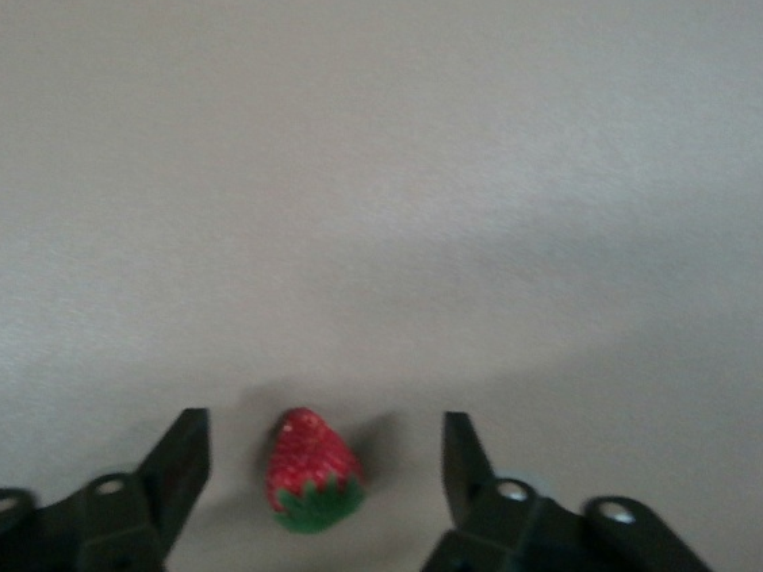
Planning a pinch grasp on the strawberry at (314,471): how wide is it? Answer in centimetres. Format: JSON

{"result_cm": 2.8}

